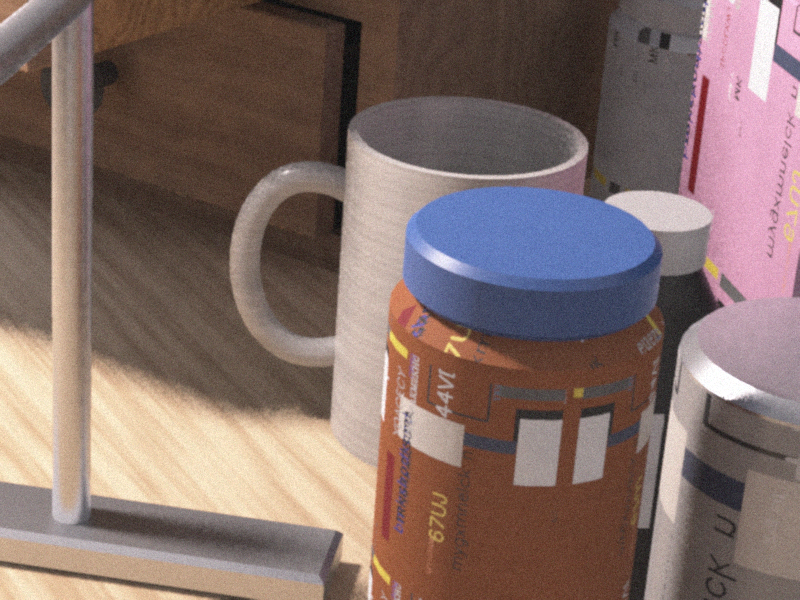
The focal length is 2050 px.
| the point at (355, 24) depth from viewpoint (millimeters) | 1058 |
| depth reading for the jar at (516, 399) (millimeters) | 451 |
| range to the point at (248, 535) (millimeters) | 607 |
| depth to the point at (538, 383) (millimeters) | 449 |
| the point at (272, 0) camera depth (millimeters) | 1084 |
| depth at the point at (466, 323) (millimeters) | 451 |
